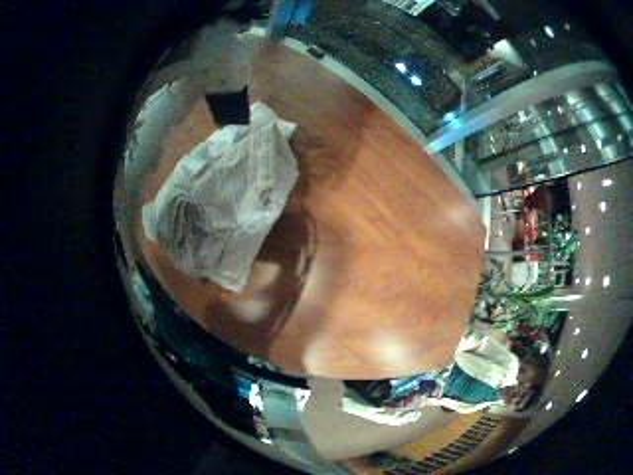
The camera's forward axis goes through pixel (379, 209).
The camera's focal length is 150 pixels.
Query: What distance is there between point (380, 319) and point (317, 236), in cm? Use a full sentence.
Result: The distance separating point (380, 319) and point (317, 236) is roughly 21.1cm.
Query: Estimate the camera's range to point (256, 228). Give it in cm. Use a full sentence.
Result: The distance between the camera and point (256, 228) comes out to 14.9cm.
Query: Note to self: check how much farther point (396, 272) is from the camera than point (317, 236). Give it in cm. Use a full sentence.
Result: The additional distance from the camera to point (396, 272), beyond point (317, 236), is 6.8cm.
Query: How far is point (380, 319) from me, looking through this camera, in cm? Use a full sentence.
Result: By my estimate, point (380, 319) is 26.0cm from the camera.
